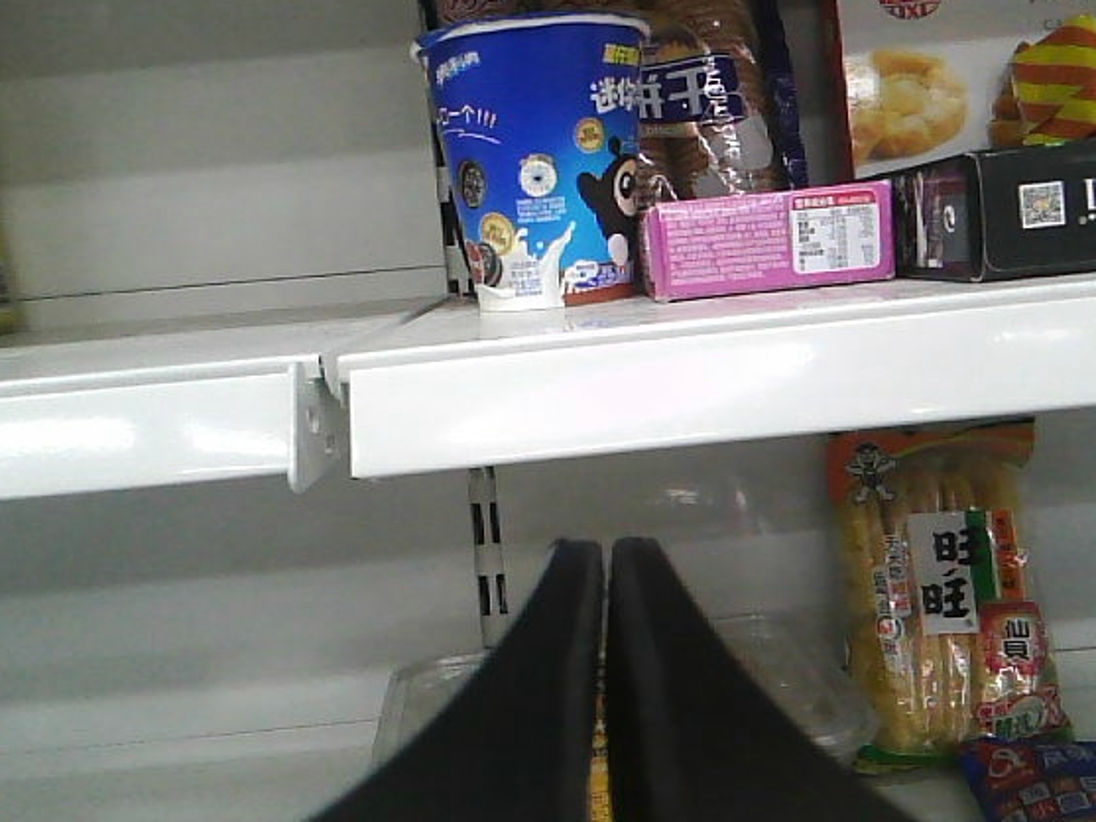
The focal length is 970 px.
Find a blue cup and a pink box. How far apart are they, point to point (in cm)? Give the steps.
Blue cup: pixel (530, 150), depth ≈ 36.8 cm
Pink box: pixel (766, 240), depth ≈ 34.2 cm
Gap across the image ≈ 9.3 cm
Depth gap = 36.8 - 34.2 = 2.6 cm
Total distance = √(gap across the image² + depth gap²) = √(9.3² + 2.6²) = 9.7 cm
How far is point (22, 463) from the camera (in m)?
0.27
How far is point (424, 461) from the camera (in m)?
0.25
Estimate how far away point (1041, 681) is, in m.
0.57
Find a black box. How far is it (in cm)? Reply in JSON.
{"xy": [1089, 211], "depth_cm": 28.7}
